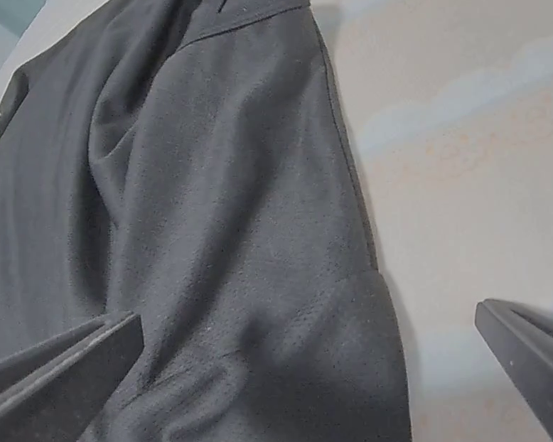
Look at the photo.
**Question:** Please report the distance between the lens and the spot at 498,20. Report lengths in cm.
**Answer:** 10.5

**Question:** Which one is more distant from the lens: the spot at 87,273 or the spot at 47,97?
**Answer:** spot at 47,97

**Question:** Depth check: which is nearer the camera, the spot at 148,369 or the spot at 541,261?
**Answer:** spot at 541,261

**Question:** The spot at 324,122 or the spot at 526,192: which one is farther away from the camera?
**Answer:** spot at 324,122

